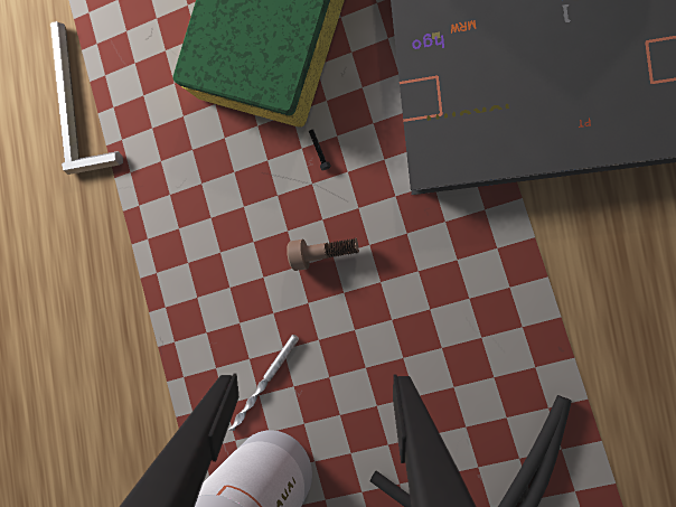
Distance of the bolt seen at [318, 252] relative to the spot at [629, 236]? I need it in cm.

14.4 cm

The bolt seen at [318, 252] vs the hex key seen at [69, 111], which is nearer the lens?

The bolt

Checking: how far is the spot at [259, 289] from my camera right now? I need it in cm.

23.7 cm

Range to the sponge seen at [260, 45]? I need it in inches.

8.3 in

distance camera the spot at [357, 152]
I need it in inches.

9.0 in

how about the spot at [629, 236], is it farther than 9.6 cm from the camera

Yes

